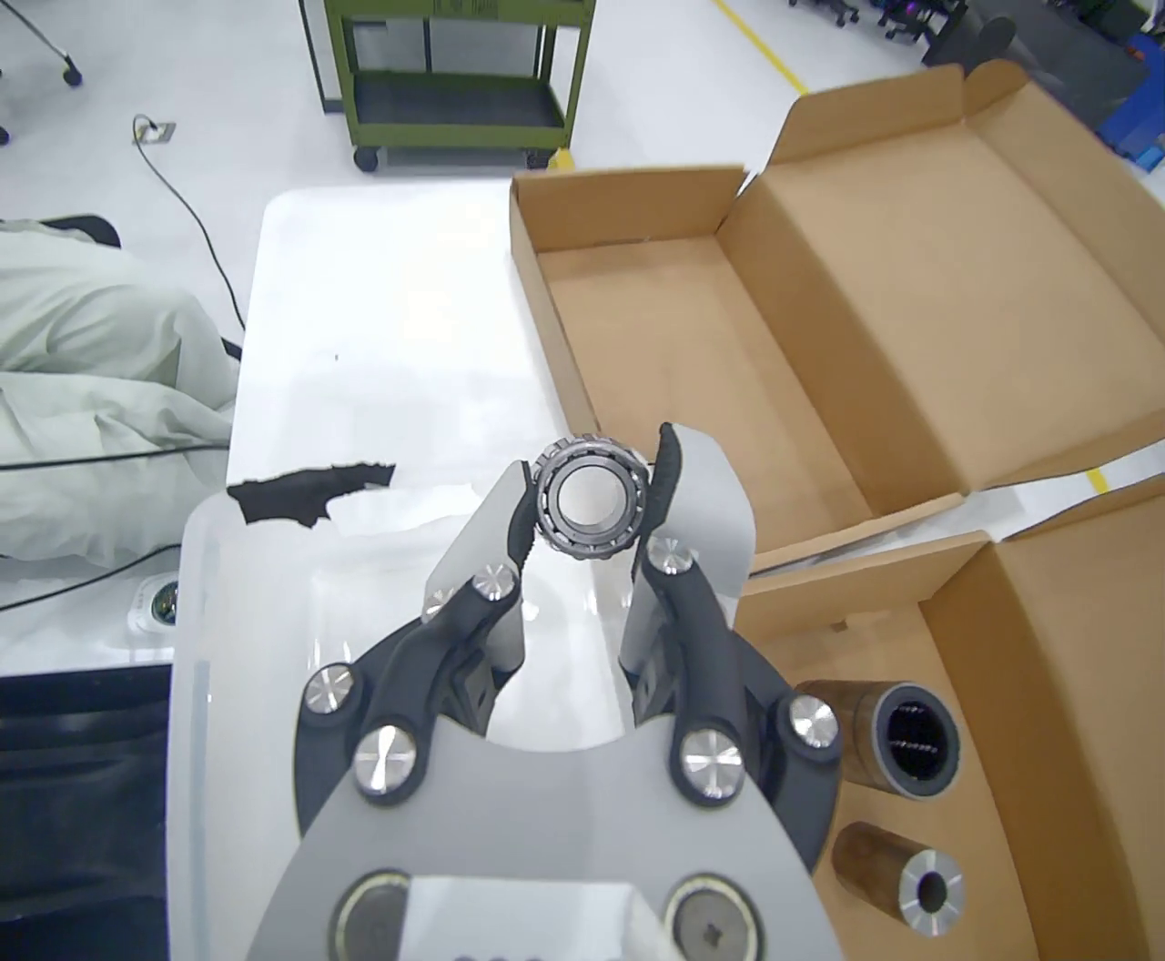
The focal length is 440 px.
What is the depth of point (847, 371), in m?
0.315
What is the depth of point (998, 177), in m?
0.319
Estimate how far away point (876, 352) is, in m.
0.294
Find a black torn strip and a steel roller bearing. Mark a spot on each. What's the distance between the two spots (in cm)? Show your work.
Black torn strip: pixel (310, 492), depth ~ 18.3 cm
Steel roller bearing: pixel (589, 507), depth ~ 12.6 cm
Difference across the image ~ 11.6 cm
Depth difference = 18.3 - 12.6 = 5.7 cm
Straight-line distance = sqrt(difference across the image**2 + depth difference**2) = sqrt(11.6**2 + 5.7**2) = 12.9 cm
